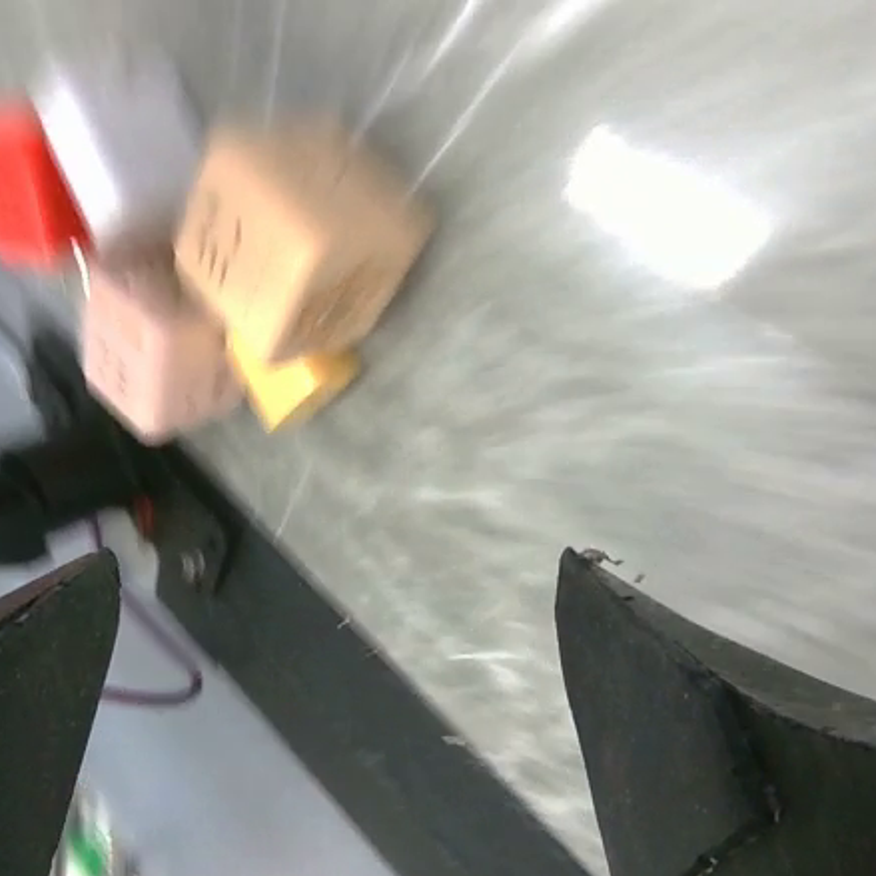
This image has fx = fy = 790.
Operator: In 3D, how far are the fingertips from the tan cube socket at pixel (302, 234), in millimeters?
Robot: Close to 123 millimeters.
